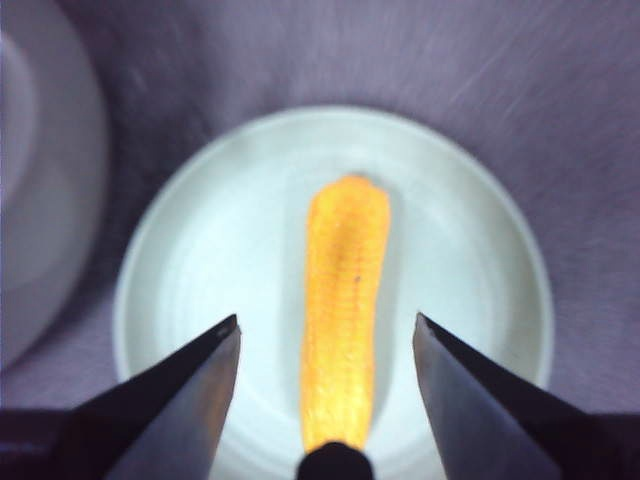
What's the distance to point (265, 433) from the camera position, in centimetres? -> 22.4
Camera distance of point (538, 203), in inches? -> 9.3
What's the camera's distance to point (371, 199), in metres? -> 0.201
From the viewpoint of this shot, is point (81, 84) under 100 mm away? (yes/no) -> no
